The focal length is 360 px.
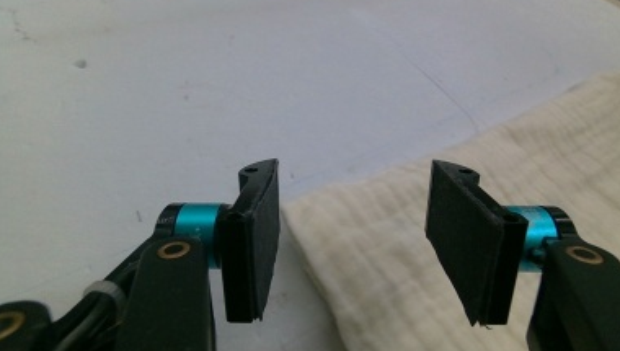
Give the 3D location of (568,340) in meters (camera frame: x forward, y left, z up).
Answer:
(0.063, -0.047, -0.030)

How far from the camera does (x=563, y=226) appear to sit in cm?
7.4

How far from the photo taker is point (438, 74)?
0.237 m

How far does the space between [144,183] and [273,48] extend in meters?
0.121

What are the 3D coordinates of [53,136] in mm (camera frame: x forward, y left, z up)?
(157, 113, 17)

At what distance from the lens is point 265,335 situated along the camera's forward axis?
0.400 feet

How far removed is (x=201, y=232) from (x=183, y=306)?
0.080ft

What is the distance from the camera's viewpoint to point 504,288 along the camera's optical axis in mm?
71

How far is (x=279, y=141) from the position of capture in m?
0.177

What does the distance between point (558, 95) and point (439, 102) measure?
3.87 inches

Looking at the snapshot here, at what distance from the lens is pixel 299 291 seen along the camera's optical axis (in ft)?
0.436

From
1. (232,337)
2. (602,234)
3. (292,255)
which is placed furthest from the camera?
(602,234)

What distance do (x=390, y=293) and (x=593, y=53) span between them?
0.313 metres

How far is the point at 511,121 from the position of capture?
216 mm

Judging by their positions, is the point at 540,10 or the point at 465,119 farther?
the point at 540,10

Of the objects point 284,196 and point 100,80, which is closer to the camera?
point 284,196

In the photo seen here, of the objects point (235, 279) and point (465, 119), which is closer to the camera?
point (235, 279)

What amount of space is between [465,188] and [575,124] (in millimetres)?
192

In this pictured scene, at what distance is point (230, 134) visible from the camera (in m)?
0.174

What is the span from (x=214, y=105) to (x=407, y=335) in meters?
0.139

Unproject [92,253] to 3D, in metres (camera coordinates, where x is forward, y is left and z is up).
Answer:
(0.129, 0.078, -0.028)

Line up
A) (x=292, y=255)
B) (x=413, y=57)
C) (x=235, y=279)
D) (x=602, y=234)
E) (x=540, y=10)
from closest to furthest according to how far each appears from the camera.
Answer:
(x=235, y=279) → (x=292, y=255) → (x=602, y=234) → (x=413, y=57) → (x=540, y=10)

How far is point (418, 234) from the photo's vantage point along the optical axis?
14.7 centimetres
